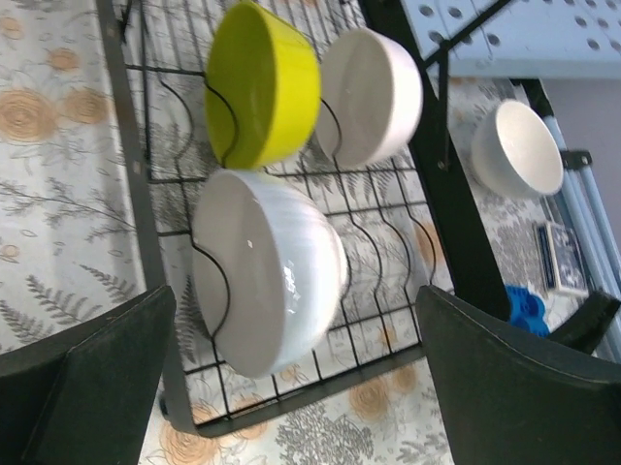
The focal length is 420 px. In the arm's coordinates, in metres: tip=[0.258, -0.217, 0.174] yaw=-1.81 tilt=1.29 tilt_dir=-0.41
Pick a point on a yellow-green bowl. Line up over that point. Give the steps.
Yellow-green bowl: at (263, 65)
Going straight down, the gripper lands at: (177, 340)
Offset right in the image ≈ 0.022 m
Offset up in the image ≈ 0.185 m
Image right, in the arm's axes = (cos(yaw), sin(yaw)) = (cos(-1.81), sin(-1.81)) = (-0.237, -0.972)
Image up, in the arm's axes = (-sin(yaw), cos(yaw)) = (0.972, -0.237)
Move = offset right × image right + offset up × image up = 0.022 × (-0.237, -0.972) + 0.185 × (0.972, -0.237) = (0.175, -0.065) m
Target = tip + move = (0.258, -0.217) + (0.175, -0.065) = (0.433, -0.282) m
Distance to move = √(0.175² + (-0.065)²) = 0.187 m
Lined up before moving (within 0.02 m)? 0.187 ≥ 0.02, so no
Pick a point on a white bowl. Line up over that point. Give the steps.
White bowl: at (263, 230)
Going straight down, the gripper lands at: (177, 340)
Offset right in the image ≈ 0.006 m
Offset up in the image ≈ 0.040 m
Image right, in the arm's axes = (cos(yaw), sin(yaw)) = (cos(-1.81), sin(-1.81)) = (-0.237, -0.972)
Image up, in the arm's axes = (-sin(yaw), cos(yaw)) = (0.972, -0.237)
Move = offset right × image right + offset up × image up = 0.006 × (-0.237, -0.972) + 0.040 × (0.972, -0.237) = (0.037, -0.015) m
Target = tip + move = (0.258, -0.217) + (0.037, -0.015) = (0.295, -0.232) m
Distance to move = √(0.037² + (-0.015)²) = 0.040 m
Lined up before moving (within 0.02 m)? 0.040 ≥ 0.02, so no
